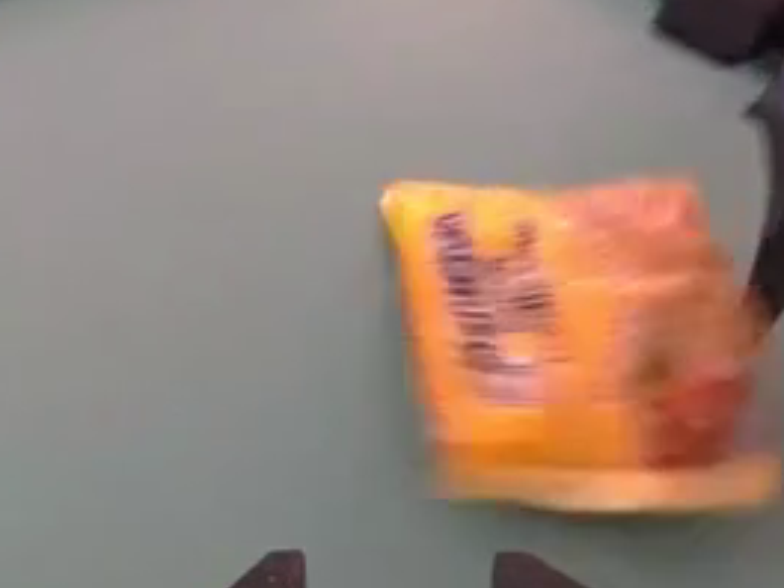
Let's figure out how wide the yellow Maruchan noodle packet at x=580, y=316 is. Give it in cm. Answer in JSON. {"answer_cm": 10.9}
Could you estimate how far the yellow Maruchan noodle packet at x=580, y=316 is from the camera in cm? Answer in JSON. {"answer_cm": 29.3}
